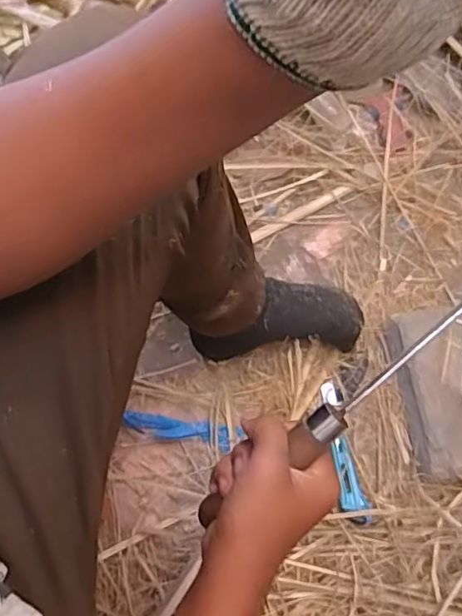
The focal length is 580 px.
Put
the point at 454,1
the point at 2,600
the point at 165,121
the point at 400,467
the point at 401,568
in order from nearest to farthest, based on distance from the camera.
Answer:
the point at 454,1 < the point at 165,121 < the point at 2,600 < the point at 401,568 < the point at 400,467

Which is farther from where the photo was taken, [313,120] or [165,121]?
[313,120]

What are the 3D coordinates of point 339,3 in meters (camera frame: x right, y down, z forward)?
(0.030, -0.083, 0.167)

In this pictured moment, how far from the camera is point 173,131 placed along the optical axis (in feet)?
0.737

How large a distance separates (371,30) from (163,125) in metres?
0.082

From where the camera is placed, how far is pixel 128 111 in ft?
0.736

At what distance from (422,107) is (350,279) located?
0.982 feet

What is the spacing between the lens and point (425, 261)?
2.658ft

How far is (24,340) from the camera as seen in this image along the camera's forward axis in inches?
13.40

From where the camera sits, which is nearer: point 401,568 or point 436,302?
point 401,568

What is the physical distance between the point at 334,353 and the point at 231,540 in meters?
0.437

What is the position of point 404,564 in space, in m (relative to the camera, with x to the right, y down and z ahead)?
(0.195, 0.288, 0.628)

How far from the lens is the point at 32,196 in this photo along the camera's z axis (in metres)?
0.240

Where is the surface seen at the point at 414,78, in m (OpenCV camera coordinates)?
(0.274, -0.340, 0.898)

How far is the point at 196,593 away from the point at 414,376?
0.446 meters

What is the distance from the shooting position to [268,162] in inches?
33.13

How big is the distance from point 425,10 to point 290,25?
4.1 cm

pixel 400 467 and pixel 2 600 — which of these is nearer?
pixel 2 600

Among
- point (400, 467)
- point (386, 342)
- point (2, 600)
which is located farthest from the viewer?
point (386, 342)

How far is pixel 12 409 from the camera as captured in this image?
1.121 ft

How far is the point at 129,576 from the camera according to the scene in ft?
2.079

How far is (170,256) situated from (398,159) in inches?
23.25

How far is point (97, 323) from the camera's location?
355mm
